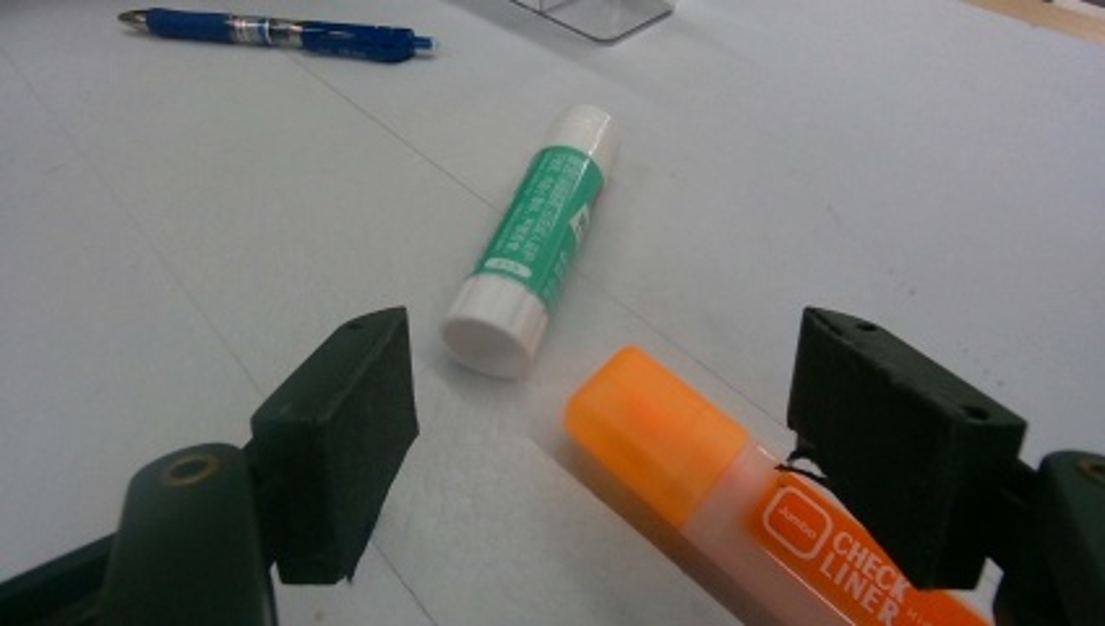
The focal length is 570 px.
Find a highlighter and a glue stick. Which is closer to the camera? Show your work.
Highlighter: at (780, 538), depth ~ 11.3 cm
Glue stick: at (496, 319), depth ~ 13.7 cm
Depths: 11.3 < 13.7
Closer to the camera: highlighter
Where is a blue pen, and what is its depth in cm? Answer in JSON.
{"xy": [384, 45], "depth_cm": 25.0}
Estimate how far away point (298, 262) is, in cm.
17.9
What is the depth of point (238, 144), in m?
0.215
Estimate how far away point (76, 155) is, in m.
0.209
